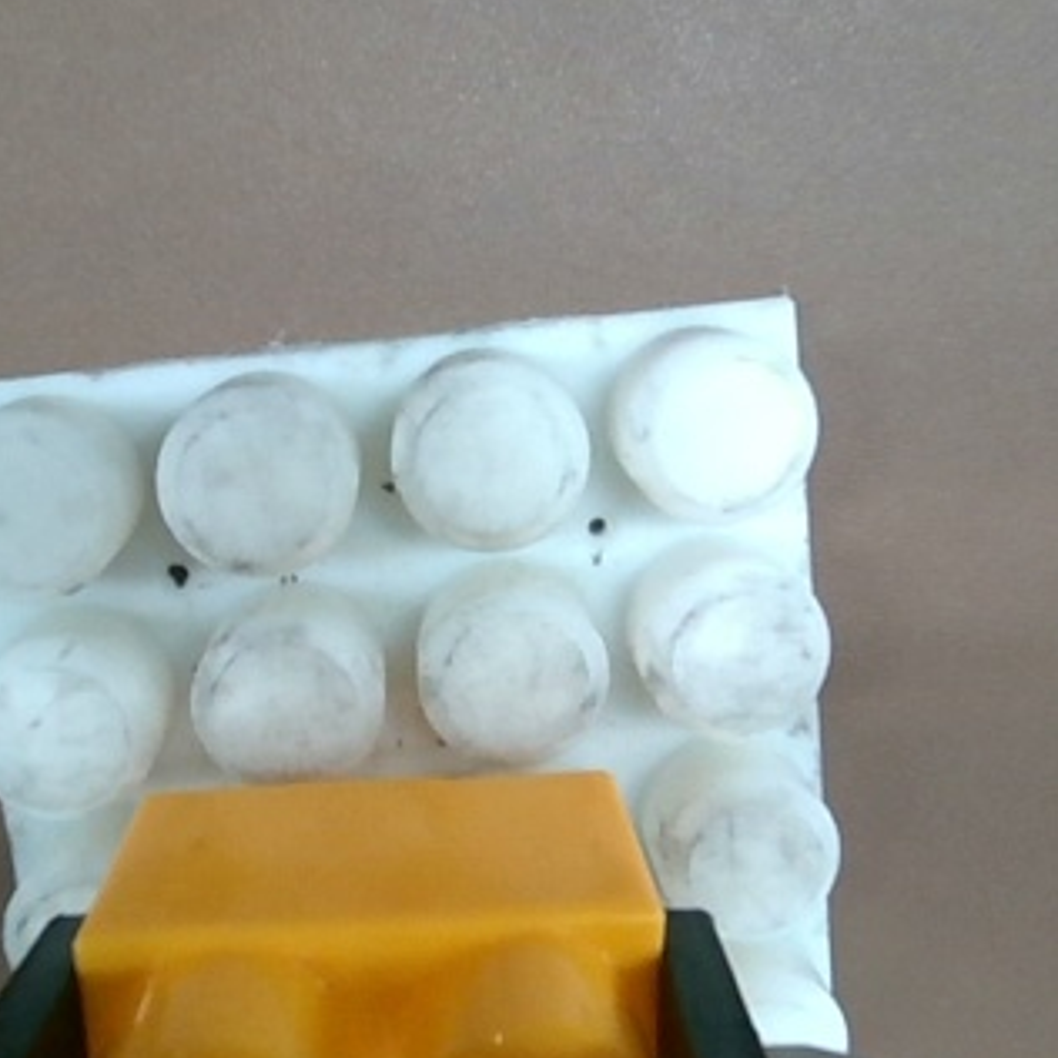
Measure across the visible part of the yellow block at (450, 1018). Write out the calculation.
Physical size ≈ 6.1 cm
Edge pixels: (88, 1029), (663, 1013)
Size in the image = sqrt((663 - 88)^2 + (1029 - 1013)^2) = 575 px
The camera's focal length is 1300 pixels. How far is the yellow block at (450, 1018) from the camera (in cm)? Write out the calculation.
Depth = focal length * physical size / size in the image = 1300 * 6.1 / 575 = 13.8 cm
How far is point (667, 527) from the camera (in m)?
0.189
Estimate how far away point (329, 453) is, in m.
0.174
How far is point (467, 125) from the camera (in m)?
0.188
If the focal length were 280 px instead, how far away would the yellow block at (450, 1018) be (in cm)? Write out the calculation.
Depth = focal length * physical size / size in the image = 280 * 6.1 / 575 = 3.0 cm
